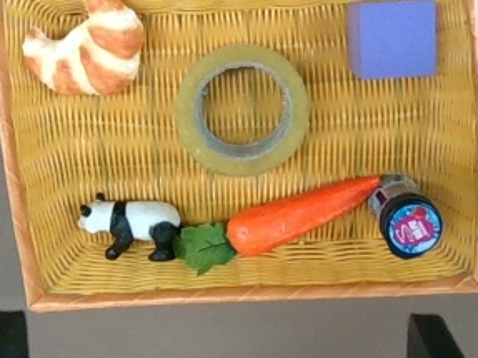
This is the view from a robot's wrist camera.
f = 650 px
1. If the yellow basket at (70, 147) were used as a stand-in for the size of the tape, would that underestimate or overestimate the size of the tape?
Overestimate.
2. Which side of the photo, top or bottom, should a crop start from so that the tape disappears before the purple block at (392, 44)?
Bottom.
3. Holding which one near the lens would let the robot see less of the scene, the purple block at (392, 44) or the yellow basket at (70, 147)?
The yellow basket.
4. Splitting the image down the middle and listing items per half, on which half's list, left or right, does the yellow basket at (70, 147) not appear?
Right.
5. If a card slides sideways across the lens and the purple block at (392, 44) is still visible after the carrot is hidden, which side did the card come from, right or left?
Left.
6. Were the purple block at (392, 44) exchanged with an item placed at the very middle of the picture, in which direction, left or right, would the purple block at (392, 44) be carried?
Left.
